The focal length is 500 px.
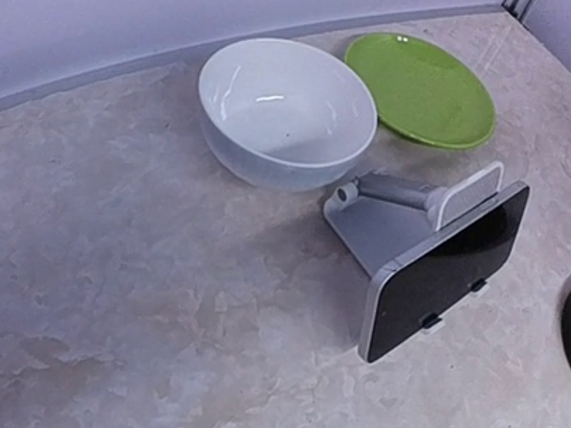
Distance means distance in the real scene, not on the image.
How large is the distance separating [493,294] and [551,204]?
134 millimetres

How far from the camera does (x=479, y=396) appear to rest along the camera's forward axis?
296 millimetres

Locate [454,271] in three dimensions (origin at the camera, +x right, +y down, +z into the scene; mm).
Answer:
(99, 33, 281)

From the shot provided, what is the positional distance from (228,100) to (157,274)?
0.128m

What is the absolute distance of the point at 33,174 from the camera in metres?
0.314

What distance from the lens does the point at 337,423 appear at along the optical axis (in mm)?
268

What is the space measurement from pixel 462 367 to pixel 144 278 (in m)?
0.212

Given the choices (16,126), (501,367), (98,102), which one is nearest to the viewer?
(501,367)

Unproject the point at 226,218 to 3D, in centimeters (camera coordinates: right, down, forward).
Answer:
(-3.9, 0.3, 32.9)

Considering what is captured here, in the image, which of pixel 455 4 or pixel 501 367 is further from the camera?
pixel 455 4

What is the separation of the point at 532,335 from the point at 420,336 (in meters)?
0.098

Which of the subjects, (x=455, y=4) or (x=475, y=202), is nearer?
(x=475, y=202)

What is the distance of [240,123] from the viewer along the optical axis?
1.135 feet

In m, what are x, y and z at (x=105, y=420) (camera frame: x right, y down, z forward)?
(-0.095, 0.111, 0.239)

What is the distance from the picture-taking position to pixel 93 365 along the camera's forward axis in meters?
0.254

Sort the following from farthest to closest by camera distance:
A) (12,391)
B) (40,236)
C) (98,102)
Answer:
(98,102), (40,236), (12,391)

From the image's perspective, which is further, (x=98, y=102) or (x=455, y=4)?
(x=455, y=4)

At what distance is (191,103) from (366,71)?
0.531 ft

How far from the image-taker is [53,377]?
0.244 metres

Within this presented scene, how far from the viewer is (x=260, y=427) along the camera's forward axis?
25.7 centimetres

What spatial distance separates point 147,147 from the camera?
348mm

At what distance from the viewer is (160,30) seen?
41.3 centimetres

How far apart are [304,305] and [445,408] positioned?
112mm
